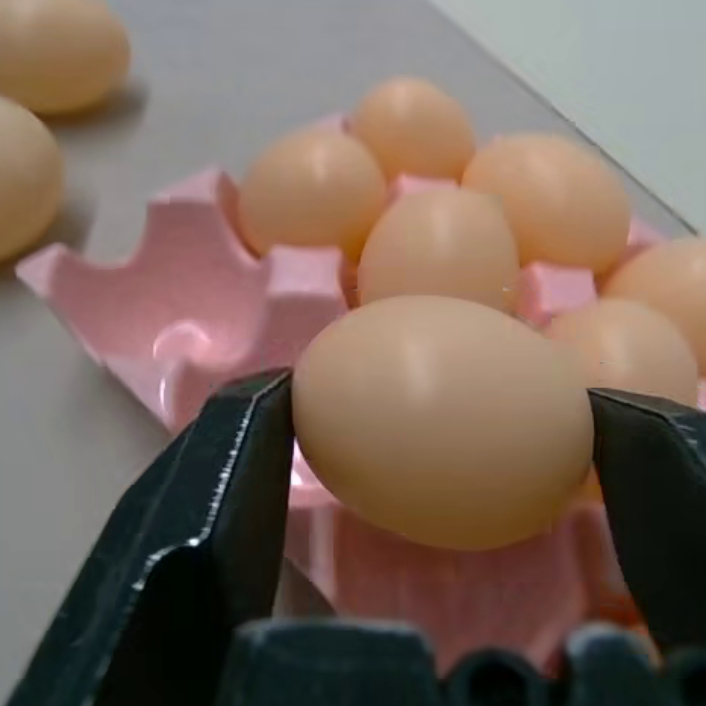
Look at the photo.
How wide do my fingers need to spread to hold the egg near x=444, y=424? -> 4.7cm.
